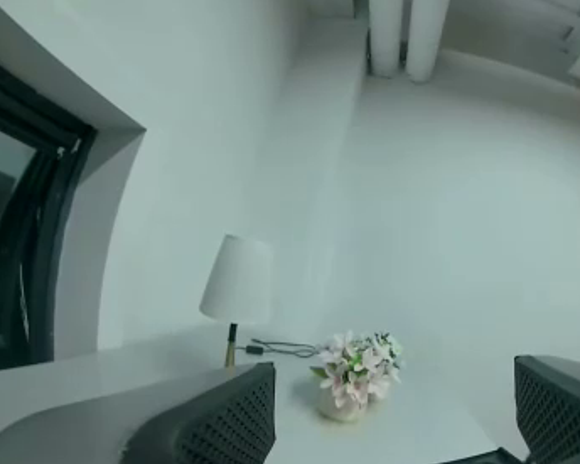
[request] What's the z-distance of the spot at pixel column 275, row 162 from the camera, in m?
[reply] 1.23 m
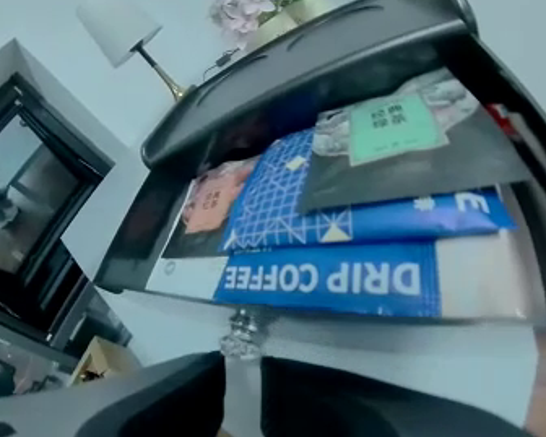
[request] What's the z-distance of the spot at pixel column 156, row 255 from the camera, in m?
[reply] 0.18 m
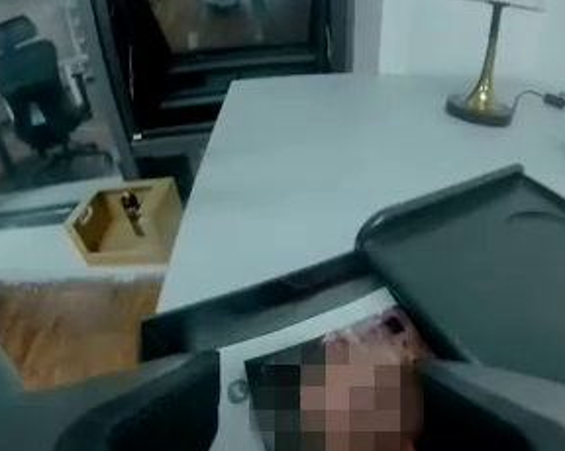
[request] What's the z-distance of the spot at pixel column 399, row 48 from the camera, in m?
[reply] 0.70 m
